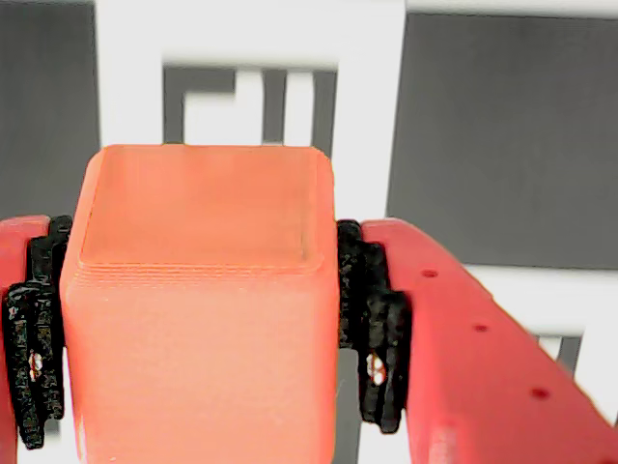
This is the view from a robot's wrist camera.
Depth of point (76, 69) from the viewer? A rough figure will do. 14 centimetres
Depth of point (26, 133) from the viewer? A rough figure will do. 15 centimetres
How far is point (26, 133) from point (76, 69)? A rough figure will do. 2 centimetres
